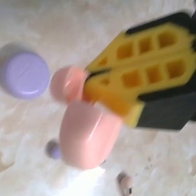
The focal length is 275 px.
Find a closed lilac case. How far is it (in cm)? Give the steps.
Location: (24, 73)
Opposite edges: (10, 57), (40, 94)
Size in the image = sqrt((40 - 10)^2 + (94 - 57)^2) = 48 px
Actual size ≈ 4.6 cm
Depth = focal length * actual size / size in the image = 275 * 4.6 / 48 = 26.4 cm
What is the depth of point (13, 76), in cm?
26.1
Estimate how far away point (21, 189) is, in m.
0.268
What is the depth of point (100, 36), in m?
0.351
